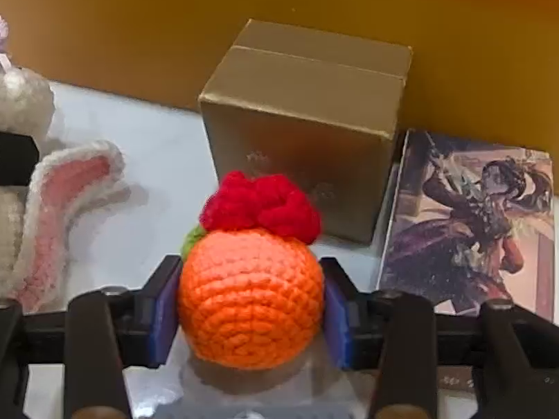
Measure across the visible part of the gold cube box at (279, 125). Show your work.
Real size: about 5.9 cm
Edge pixels: (200, 109), (396, 149)
Size in the image = sqrt((396 - 200)^2 + (149 - 109)^2) = 200 px
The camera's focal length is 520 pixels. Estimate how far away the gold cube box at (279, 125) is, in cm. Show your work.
Distance from the camera = focal length * real size / size in the image = 520 * 5.9 / 200 = 15.3 cm
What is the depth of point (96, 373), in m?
0.068
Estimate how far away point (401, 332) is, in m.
0.082
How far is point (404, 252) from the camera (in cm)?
15.1
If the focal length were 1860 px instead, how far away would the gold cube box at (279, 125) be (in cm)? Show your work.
Distance from the camera = focal length * real size / size in the image = 1860 * 5.9 / 200 = 54.9 cm
